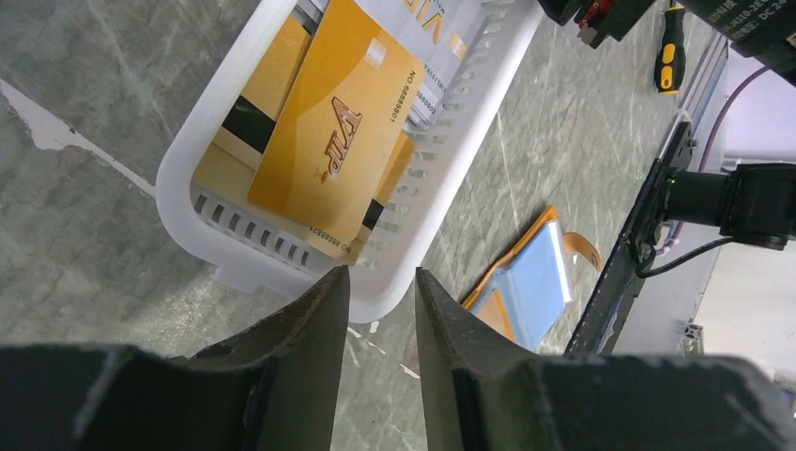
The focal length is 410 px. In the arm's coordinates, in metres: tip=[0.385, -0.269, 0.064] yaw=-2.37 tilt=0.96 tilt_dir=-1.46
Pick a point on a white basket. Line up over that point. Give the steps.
White basket: pixel (258, 256)
Spot straight below the gripper: (331, 257)
Gap right in the image ≈ -0.035 m
Gap up in the image ≈ 0.007 m
Image right, in the arm's axes = (cos(yaw), sin(yaw)) = (cos(-2.37), sin(-2.37)) = (-0.717, -0.697)
Image up, in the arm's axes = (-sin(yaw), cos(yaw)) = (0.697, -0.717)
Move = gap right × image right + gap up × image up = -0.035 × (-0.717, -0.697) + 0.007 × (0.697, -0.717) = (0.030, 0.019) m
Goal = tip + move = (0.385, -0.269) + (0.030, 0.019) = (0.415, -0.250) m
Distance to move = √(0.030² + 0.019²) = 0.036 m
Lined up already (within 0.02 m)? 0.036 ≥ 0.02, so no
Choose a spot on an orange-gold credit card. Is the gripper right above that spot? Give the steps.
Orange-gold credit card: pixel (358, 82)
Spot straight below the gripper: (331, 257)
Gap right in the image ≈ 0.010 m
Gap up in the image ≈ 0.072 m
Image right, in the arm's axes = (cos(yaw), sin(yaw)) = (cos(-2.37), sin(-2.37)) = (-0.717, -0.697)
Image up, in the arm's axes = (-sin(yaw), cos(yaw)) = (0.697, -0.717)
Move = gap right × image right + gap up × image up = 0.010 × (-0.717, -0.697) + 0.072 × (0.697, -0.717) = (0.043, -0.059) m
Goal = tip + move = (0.385, -0.269) + (0.043, -0.059) = (0.428, -0.328) m
Distance to move = √(0.043² + (-0.059)²) = 0.073 m
Lined up (within 0.02 m)? 0.073 ≥ 0.02, so no
